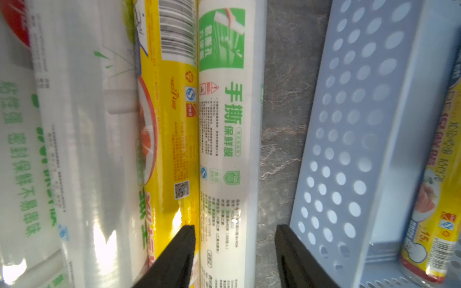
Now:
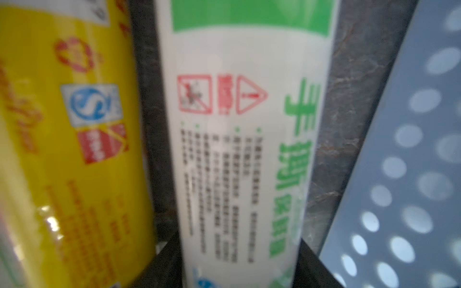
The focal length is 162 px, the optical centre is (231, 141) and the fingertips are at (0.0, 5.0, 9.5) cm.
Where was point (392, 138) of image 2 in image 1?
[318, 119]
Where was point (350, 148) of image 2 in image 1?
[302, 130]
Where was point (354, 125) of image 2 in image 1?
[302, 116]
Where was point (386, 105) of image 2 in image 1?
[315, 104]
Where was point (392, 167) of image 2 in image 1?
[319, 134]
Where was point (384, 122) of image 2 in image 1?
[315, 112]
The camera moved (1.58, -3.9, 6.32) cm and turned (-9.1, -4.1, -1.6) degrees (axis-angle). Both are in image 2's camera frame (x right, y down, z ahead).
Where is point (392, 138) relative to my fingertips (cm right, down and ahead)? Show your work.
In image 1: (318, 119)
Lens distortion: small
Without the rotation = (318, 119) rotated by (9.1, 4.1, 1.6) degrees = (338, 93)
Shift in x = 338 - 392 = -54 px
Pixels from centre = 338 - 231 = 107 px
Depth = (focal length * move right - pixels from centre * move ahead) / shift = (162 * 1.58 - 107 * 6.32) / (-54) = (255.96 - 676.24) / (-54) = -420.28 / (-54) = 7.8 cm
Right of the camera = (x - centre x) * depth / focal length = (392 - 231) * 7.8 / 162 = 7.8 cm
Down from the camera = (y - centre y) * depth / focal length = (138 - 141) * 7.8 / 162 = -0.1 cm
From the fingertips = (right, down, depth) - fingertips = (7.8, -0.1, 7.8) - (0.0, 5.0, 9.5) = (7.8, -5.1, -1.7) cm
Is that point where the fingertips would close? no
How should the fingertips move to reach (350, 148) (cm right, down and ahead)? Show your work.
In image 1: (302, 130)
Lens distortion: small
Without the rotation = (302, 130) rotated by (9.1, 4.1, 1.6) degrees = (319, 105)
Shift in y = 105 - 148 = -43 px
Pixels from centre = 105 - 141 = -36 px
Depth = (focal length * move down - pixels from centre * move ahead) / shift = (162 * (-3.9) - (-36) * 6.32) / (-43) = (-631.8 - (-227.52)) / (-43) = -404.28 / (-43) = 9.4 cm
Right of the camera = (x - centre x) * depth / focal length = (350 - 231) * 9.4 / 162 = 6.9 cm
Down from the camera = (y - centre y) * depth / focal length = (148 - 141) * 9.4 / 162 = 0.4 cm
From the fingertips = (right, down, depth) - fingertips = (6.9, 0.4, 9.4) - (0.0, 5.0, 9.5) = (6.9, -4.6, -0.1) cm
Is that point where the fingertips would close? no
